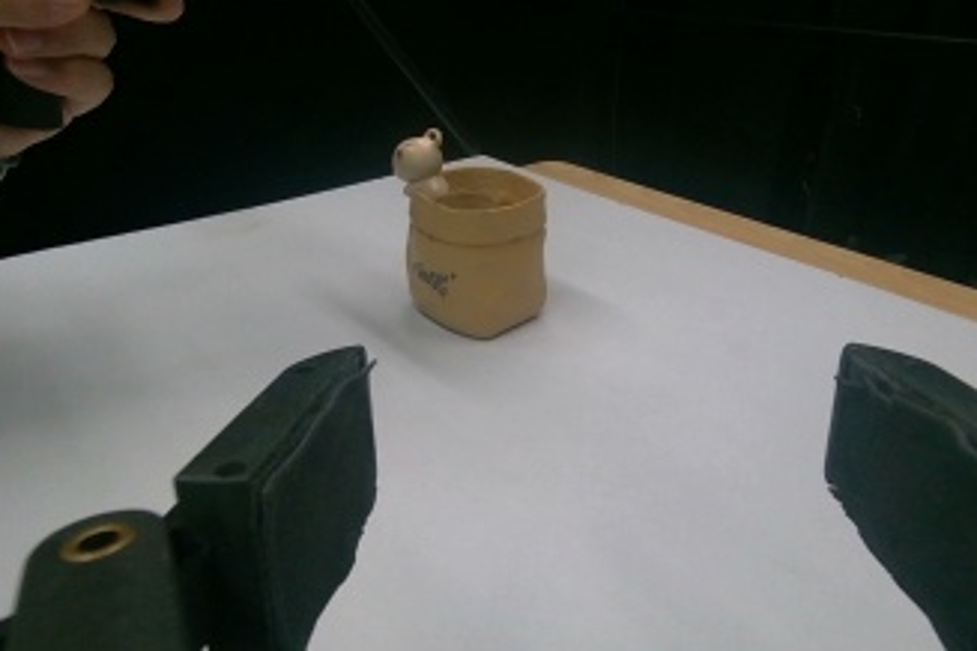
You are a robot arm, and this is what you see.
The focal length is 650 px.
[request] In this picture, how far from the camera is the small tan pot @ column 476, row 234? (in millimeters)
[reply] roughly 336 mm
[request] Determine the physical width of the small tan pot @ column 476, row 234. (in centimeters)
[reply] roughly 8 cm
